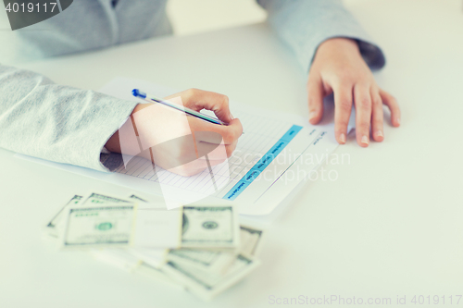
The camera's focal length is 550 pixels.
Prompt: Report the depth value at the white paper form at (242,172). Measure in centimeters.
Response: 58.8cm

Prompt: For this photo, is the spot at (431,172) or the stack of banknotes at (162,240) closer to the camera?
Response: the stack of banknotes at (162,240)

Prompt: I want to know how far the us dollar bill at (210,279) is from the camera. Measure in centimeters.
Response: 45.9cm

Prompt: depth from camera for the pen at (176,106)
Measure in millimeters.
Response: 565mm

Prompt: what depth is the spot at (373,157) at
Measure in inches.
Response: 24.1in

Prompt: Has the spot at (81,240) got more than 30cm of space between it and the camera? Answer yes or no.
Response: yes

